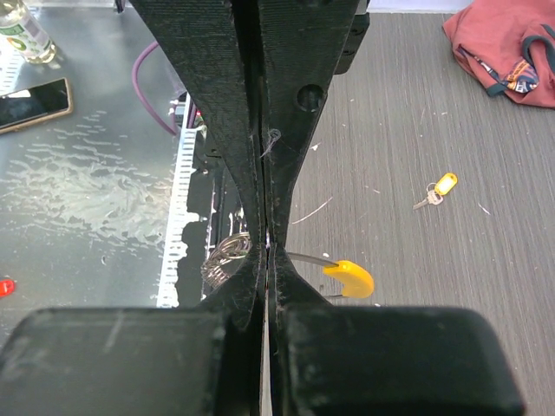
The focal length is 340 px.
Of the point at 359,320 and the point at 58,119, the camera is farther from the point at 58,119.
Relative to the camera, the point at 496,200 sits at a depth of 54.8 cm.
The estimated depth of the point at 171,57 from the camera is 8.6 cm.
From the viewpoint of this photo, the point at 255,135 is 11.0 cm away.
Relative to the camera, the point at 318,230 sits at a depth of 53.8 cm.
